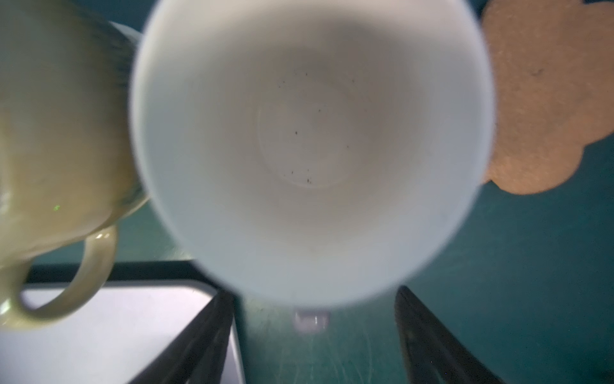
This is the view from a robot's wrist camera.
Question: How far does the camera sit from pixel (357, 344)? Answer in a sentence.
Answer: I'd estimate 18.4 cm.

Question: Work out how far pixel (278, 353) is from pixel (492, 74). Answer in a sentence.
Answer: It comes to 25.1 cm.

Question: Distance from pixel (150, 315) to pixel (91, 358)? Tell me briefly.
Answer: About 7.7 cm, straight-line.

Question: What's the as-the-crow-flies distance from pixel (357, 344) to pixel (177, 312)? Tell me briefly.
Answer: Roughly 15.3 cm in a straight line.

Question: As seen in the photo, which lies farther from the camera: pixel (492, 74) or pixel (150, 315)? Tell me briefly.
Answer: Pixel (150, 315), I'd say.

